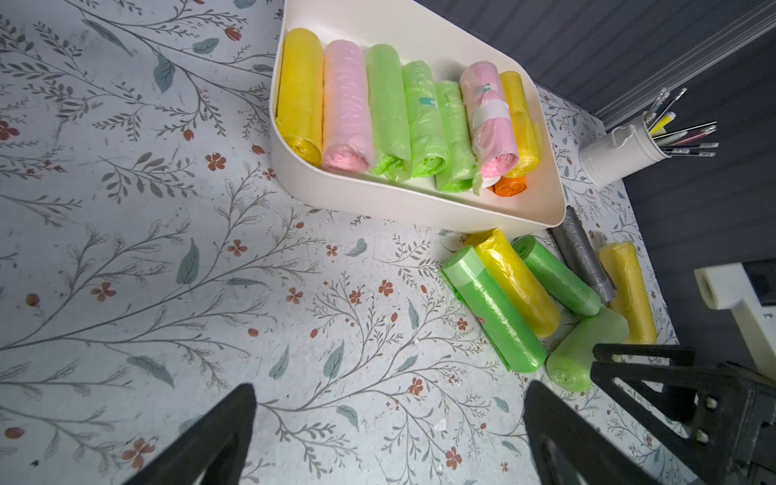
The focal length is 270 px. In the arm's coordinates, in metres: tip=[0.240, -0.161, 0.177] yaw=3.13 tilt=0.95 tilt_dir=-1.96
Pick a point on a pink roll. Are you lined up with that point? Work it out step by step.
Pink roll: at (348, 150)
Going straight down, the gripper lands at: (299, 376)
Offset right in the picture ≈ 0.016 m
Offset up in the picture ≈ 0.187 m
Picture right, in the arm's axes = (cos(yaw), sin(yaw)) = (cos(3.13), sin(3.13)) = (-1.000, 0.012)
Picture up, in the arm's axes = (-sin(yaw), cos(yaw)) = (-0.012, -1.000)
Move = offset right × picture right + offset up × picture up = 0.016 × (-1.000, 0.012) + 0.187 × (-0.012, -1.000) = (-0.018, -0.187) m
Target = tip + move = (0.240, -0.161) + (-0.018, -0.187) = (0.222, -0.348) m
Distance to move = √((-0.018)² + (-0.187)²) = 0.188 m
Lined up (within 0.02 m)? 0.188 ≥ 0.02, so no
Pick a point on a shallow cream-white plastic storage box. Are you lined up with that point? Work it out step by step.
Shallow cream-white plastic storage box: at (397, 22)
Going straight down, the gripper lands at: (299, 376)
Offset right in the picture ≈ 0.065 m
Offset up in the picture ≈ 0.386 m
Picture right, in the arm's axes = (cos(yaw), sin(yaw)) = (cos(3.13), sin(3.13)) = (-1.000, 0.012)
Picture up, in the arm's axes = (-sin(yaw), cos(yaw)) = (-0.012, -1.000)
Move = offset right × picture right + offset up × picture up = 0.065 × (-1.000, 0.012) + 0.386 × (-0.012, -1.000) = (-0.070, -0.385) m
Target = tip + move = (0.240, -0.161) + (-0.070, -0.385) = (0.170, -0.546) m
Distance to move = √((-0.070)² + (-0.385)²) = 0.391 m
Lined up (within 0.02 m)? 0.391 ≥ 0.02, so no
